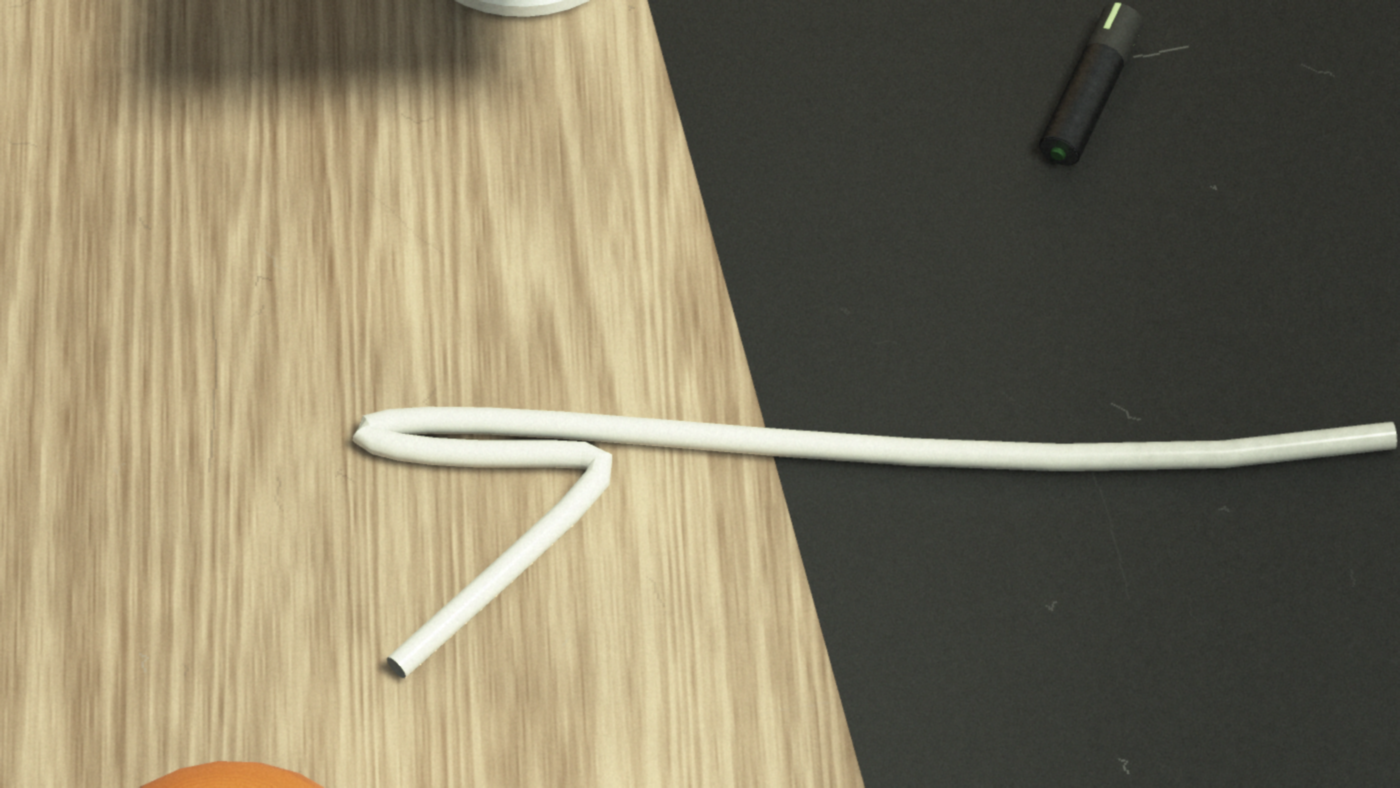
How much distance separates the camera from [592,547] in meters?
1.080

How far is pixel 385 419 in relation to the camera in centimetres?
109.2

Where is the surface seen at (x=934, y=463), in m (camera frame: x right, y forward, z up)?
(0.054, 1.087, -0.016)

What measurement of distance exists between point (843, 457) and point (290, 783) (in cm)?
17.0

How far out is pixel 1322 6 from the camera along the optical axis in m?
1.162

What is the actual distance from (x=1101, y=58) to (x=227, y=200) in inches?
8.34

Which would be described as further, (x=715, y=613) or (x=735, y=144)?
(x=735, y=144)

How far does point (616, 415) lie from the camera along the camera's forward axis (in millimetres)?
1100

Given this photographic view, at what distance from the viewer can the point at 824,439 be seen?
108.7 cm

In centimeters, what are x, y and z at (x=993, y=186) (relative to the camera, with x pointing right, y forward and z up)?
(7.0, 113.3, 4.9)

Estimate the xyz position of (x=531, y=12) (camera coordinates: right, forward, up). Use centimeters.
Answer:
(-4.1, 116.0, 9.3)

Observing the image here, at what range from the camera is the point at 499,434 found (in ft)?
3.590

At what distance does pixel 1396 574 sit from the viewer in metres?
1.073

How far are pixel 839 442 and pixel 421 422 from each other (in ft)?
0.315

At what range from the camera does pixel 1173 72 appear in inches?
45.32

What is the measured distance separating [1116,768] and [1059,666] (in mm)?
28

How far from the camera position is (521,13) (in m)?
1.160

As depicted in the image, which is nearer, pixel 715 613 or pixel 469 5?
pixel 715 613

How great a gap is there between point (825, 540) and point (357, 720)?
11.4 centimetres

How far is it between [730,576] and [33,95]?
0.217 meters
